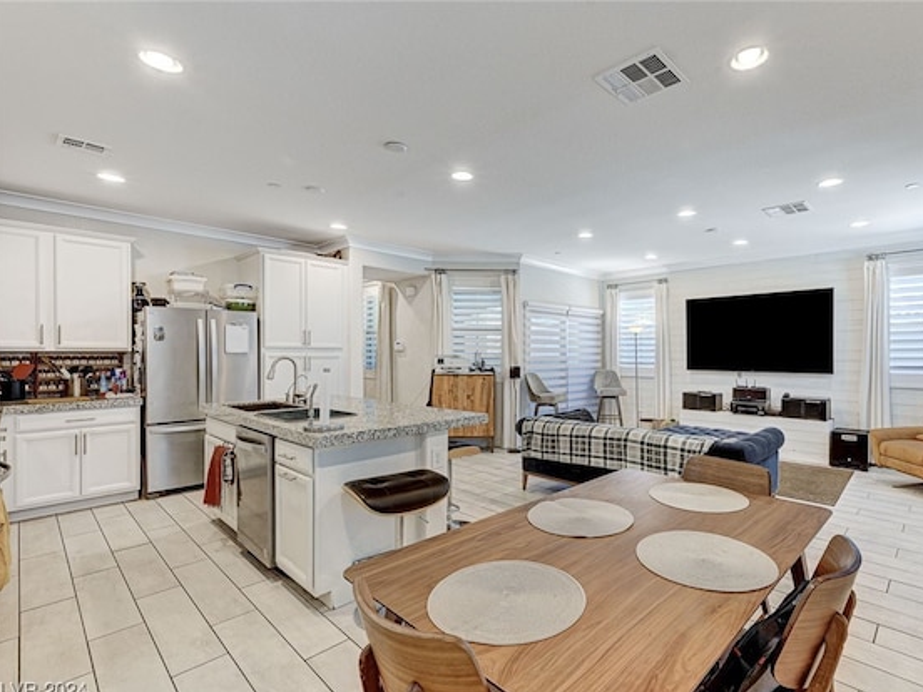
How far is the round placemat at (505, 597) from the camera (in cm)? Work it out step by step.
Edge pixels: (425, 602), (586, 602)
Physical size ≈ 37.6 cm
Apparent size = 586 - 425 = 161 px
Focal length ≈ 480 px
Distance from the camera = focal length · physical size / apparent size = 480 · 37.6 / 161 = 112.1 cm
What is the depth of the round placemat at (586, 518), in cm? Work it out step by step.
Edge pixels: (526, 515), (634, 520)
Physical size ≈ 38.5 cm
Apparent size = √((634 - 526)² + (520 - 515)²) = 108 px
Distance from the camera = focal length · physical size / apparent size = 480 · 38.5 / 108 = 171.1 cm
